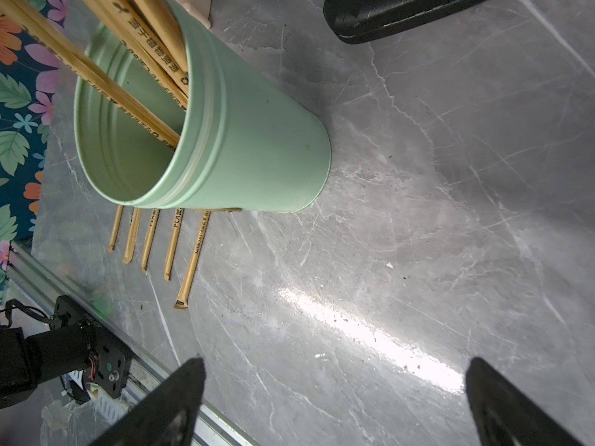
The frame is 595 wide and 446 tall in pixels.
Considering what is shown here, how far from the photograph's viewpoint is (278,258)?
29.0cm

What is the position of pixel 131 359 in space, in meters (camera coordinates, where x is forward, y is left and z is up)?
(0.411, 0.235, -0.183)

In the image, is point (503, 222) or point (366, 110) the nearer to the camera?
point (503, 222)

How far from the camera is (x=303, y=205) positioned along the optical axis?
0.267 m

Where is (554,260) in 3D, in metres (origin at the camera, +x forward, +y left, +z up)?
(0.174, -0.187, -0.026)

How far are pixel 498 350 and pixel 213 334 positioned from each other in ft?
0.970

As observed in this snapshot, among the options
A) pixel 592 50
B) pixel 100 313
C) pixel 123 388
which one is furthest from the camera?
pixel 100 313

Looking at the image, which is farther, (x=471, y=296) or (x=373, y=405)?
(x=373, y=405)

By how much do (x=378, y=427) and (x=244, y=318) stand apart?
169 mm

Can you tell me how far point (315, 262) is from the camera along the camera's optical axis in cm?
26.9

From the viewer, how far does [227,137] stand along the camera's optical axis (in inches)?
5.65

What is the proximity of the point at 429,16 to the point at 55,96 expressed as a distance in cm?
70.2

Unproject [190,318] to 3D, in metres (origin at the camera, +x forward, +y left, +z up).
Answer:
(0.356, 0.133, -0.113)

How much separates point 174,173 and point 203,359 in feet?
0.922

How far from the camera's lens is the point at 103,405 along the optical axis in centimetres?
44.0

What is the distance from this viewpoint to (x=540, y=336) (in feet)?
0.582

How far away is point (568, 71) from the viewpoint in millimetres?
170

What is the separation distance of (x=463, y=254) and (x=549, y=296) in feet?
0.203

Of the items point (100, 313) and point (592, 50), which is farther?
point (100, 313)

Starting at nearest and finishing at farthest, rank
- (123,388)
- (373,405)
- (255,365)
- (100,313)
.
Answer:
(373,405) → (255,365) → (123,388) → (100,313)

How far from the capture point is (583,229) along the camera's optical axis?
0.544 ft

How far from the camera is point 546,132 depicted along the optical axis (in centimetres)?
17.6

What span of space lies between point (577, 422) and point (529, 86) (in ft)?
0.752
